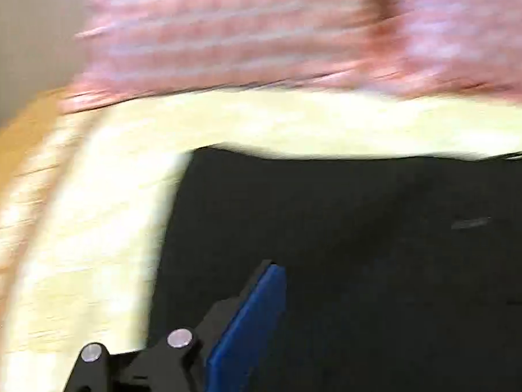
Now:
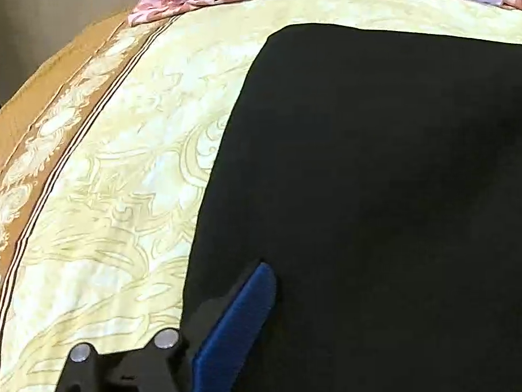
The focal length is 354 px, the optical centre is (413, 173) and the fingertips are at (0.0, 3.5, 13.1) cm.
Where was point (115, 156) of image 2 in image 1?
[70, 262]
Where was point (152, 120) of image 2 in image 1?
[95, 229]
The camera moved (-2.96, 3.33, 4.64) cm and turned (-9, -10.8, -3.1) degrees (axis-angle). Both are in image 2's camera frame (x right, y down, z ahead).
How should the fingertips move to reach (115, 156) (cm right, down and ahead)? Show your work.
Same point in image 1: (70, 262)
Lens distortion: too large to triangulate
Depth by eye ~ 16.0 cm
Right of the camera ~ -18.3 cm
Down from the camera ~ -1.0 cm
Offset = (right, down, depth) - fingertips = (-18.3, -1.0, 16.0) - (0.0, 3.5, 13.1) = (-18.3, -4.5, 2.9) cm
Would the fingertips close on that exact spot? no
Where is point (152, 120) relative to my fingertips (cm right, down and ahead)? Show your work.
Same point in image 1: (95, 229)
Lens distortion: too large to triangulate
Depth by eye ~ 18.8 cm
Right of the camera ~ -17.5 cm
Down from the camera ~ -3.6 cm
Offset = (right, down, depth) - fingertips = (-17.5, -3.6, 18.8) - (0.0, 3.5, 13.1) = (-17.5, -7.1, 5.7) cm
Would the fingertips close on that exact spot? no
